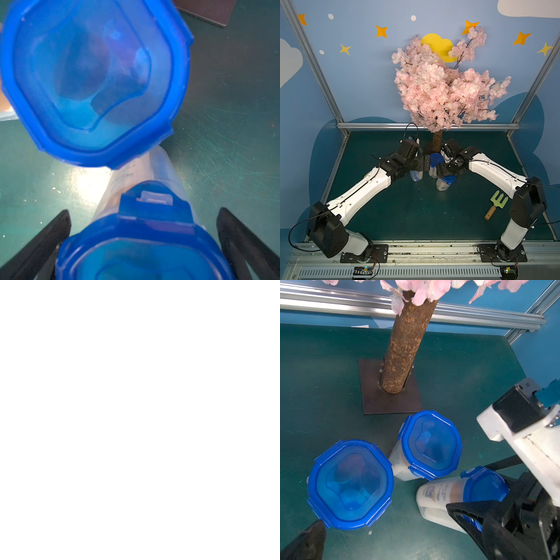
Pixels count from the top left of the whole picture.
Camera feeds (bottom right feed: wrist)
**Question:** Find the gripper displacement, left-right and up-down in the camera view, that aligns it with the brown trunk located at column 407, row 342. Give it in centimeters. Round it. Positive means left and up.
**Answer:** [-1, 9]

**Question:** How much more forward travel do the fingers need to be level with the brown trunk located at column 407, row 342 (centimeters)? Round it.
**Answer:** 22

